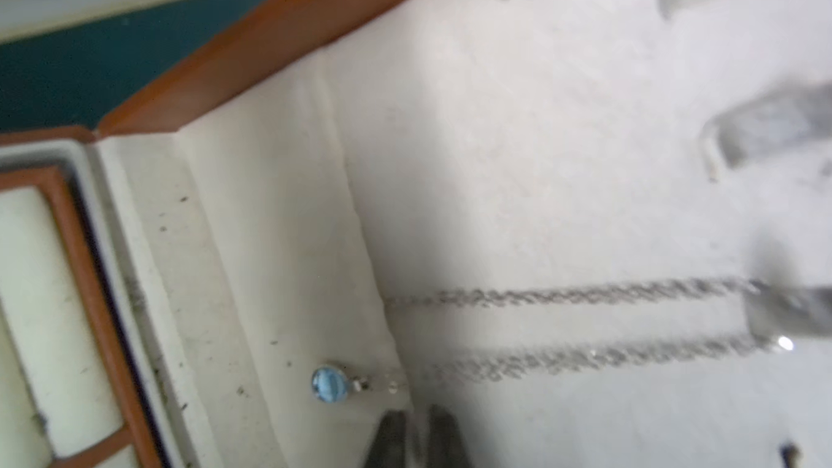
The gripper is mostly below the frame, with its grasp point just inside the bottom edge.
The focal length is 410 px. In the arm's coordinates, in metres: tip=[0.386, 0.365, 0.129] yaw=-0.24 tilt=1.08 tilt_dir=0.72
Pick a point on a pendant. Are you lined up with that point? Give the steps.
Pendant: at (330, 382)
Where the gripper would land if lowered straight down: (410, 437)
Error right in the picture ≈ -0.010 m
Error up in the picture ≈ 0.011 m
Picture right, in the arm's axes = (cos(yaw), sin(yaw)) = (cos(-0.24), sin(-0.24)) = (0.971, -0.238)
Picture up, in the arm's axes = (-sin(yaw), cos(yaw)) = (0.238, 0.971)
Move = error right × picture right + error up × picture up = -0.010 × (0.971, -0.238) + 0.011 × (0.238, 0.971) = (-0.007, 0.013) m
Target = tip + move = (0.386, 0.365) + (-0.007, 0.013) = (0.379, 0.378) m
Length of the move = √((-0.007)² + 0.013²) = 0.015 m
Lined up (within 0.02 m)? 0.015 < 0.02, so yes
